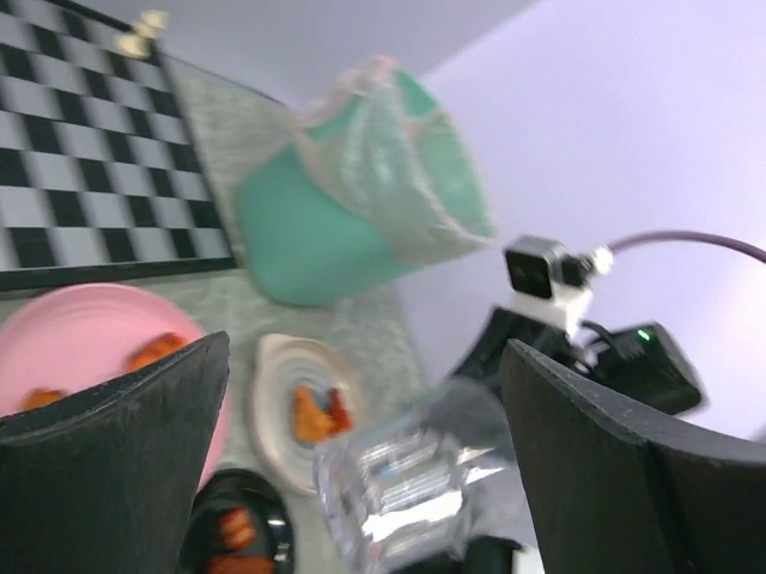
Suppose the pink plate at column 78, row 334 moved straight down the image without any sideways drift. Would it end up in the right half of the frame?
Answer:
no
Should a planner that only sees the right half of the picture be able to grasp the pink plate at column 78, row 334?
Answer:
no
